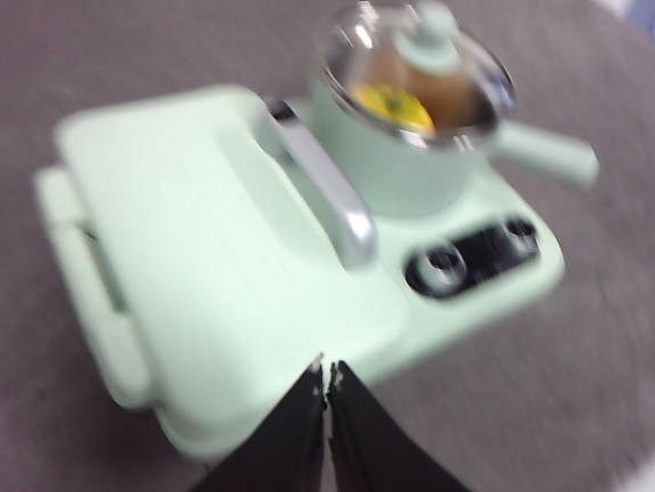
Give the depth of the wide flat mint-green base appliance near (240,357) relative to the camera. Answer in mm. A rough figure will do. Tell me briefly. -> Approximately 296 mm.
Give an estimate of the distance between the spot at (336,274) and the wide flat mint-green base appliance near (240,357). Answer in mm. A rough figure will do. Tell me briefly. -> About 86 mm, straight-line.
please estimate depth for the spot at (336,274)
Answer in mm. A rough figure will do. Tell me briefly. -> Estimated at 342 mm.
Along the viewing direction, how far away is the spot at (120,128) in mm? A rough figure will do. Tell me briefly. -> Looks like 388 mm.
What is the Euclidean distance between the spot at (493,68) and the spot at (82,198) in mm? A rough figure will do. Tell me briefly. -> approx 320 mm
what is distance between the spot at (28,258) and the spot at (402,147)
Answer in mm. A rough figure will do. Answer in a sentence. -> That's roughly 300 mm.
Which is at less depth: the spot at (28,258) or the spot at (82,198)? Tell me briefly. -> The spot at (82,198), by the look of it.
